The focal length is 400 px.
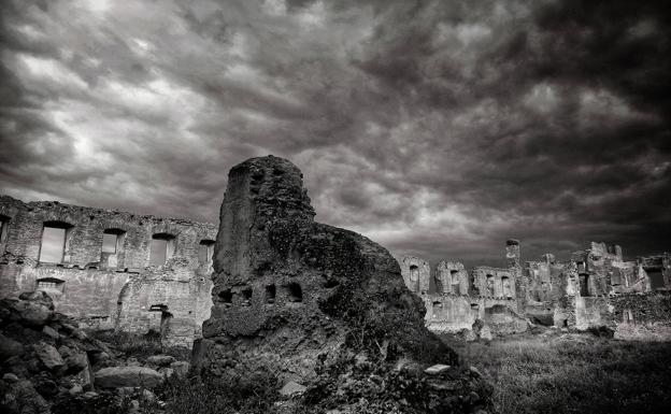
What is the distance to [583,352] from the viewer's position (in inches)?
579

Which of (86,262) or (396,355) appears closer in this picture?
(396,355)

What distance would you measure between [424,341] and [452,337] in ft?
66.1

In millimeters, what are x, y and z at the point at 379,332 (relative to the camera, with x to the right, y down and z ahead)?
(648, 1873, 5910)

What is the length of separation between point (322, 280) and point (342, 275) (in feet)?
1.10

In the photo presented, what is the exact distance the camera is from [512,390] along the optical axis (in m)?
8.79

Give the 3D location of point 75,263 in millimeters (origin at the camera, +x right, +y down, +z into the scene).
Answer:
(-11439, 2510, 17484)

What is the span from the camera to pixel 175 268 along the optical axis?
1998cm

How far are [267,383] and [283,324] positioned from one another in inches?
34.7

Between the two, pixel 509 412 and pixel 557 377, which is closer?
pixel 509 412

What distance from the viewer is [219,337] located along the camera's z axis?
22.2 feet

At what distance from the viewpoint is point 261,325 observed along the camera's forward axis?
21.0ft

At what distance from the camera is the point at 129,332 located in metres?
17.9

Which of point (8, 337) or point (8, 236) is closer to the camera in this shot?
point (8, 337)

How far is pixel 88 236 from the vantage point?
17969 mm

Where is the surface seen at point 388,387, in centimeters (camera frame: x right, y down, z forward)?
(70, 238, 522)

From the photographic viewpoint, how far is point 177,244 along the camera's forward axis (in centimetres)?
2028

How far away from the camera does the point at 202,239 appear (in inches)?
824

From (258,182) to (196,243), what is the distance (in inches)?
586

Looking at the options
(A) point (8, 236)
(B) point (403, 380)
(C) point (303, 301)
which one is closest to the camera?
(B) point (403, 380)

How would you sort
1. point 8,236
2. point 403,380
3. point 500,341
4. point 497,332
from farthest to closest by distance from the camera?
point 497,332, point 500,341, point 8,236, point 403,380

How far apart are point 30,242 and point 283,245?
1552 centimetres

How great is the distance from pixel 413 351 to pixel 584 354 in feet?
39.4
